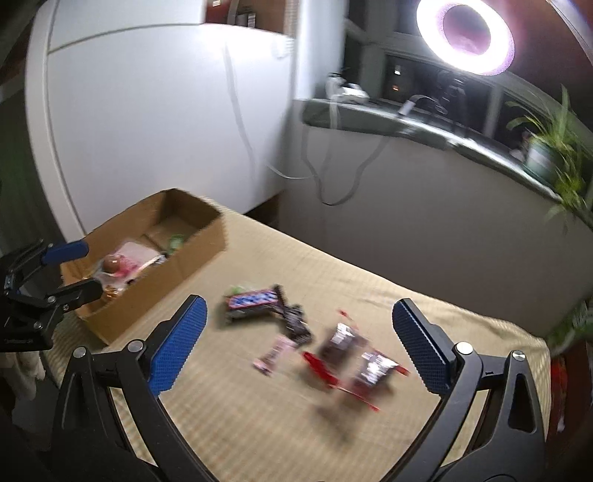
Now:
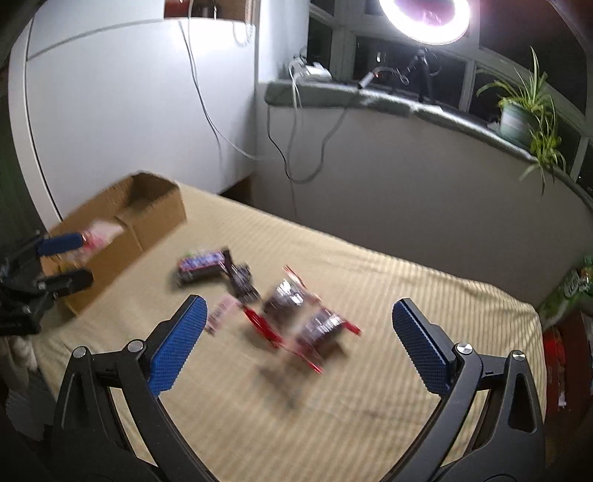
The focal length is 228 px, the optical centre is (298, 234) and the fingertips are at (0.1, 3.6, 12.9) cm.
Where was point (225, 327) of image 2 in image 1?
[280, 368]
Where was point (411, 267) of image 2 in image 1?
[446, 307]
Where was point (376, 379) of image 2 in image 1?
[416, 412]
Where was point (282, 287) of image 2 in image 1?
[339, 332]
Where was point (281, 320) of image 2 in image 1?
[338, 363]
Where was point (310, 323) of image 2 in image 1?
[363, 365]
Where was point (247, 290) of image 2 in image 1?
[301, 332]
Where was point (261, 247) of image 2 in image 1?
[309, 284]
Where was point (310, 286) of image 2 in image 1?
[360, 327]
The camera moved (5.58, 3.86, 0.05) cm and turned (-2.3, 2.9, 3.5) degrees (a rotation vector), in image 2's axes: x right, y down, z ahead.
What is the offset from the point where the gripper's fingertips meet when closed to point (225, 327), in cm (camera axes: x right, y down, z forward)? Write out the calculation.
Same point in image 1: (280, 368)
Lens distortion: too large to triangulate
Estimated depth ≈ 21.9 cm
Right of the camera ≈ -7.9 cm
Down from the camera ≈ 9.9 cm
Offset = (right, down, depth) - fingertips = (-7.9, 9.9, 21.9) - (0.1, 3.6, 12.9) = (-8.0, 6.3, 9.0) cm
If I closed now, would that point be between the fingertips? no
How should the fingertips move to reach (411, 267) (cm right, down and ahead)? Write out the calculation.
Same point in image 1: (446, 307)
Lens distortion: too large to triangulate
Estimated depth ≈ 29.0 cm
Right of the camera ≈ 15.8 cm
Down from the camera ≈ 4.6 cm
Offset = (right, down, depth) - fingertips = (15.8, 4.6, 29.0) - (0.1, 3.6, 12.9) = (15.7, 1.0, 16.1) cm
If I closed now, would that point be between the fingertips? no
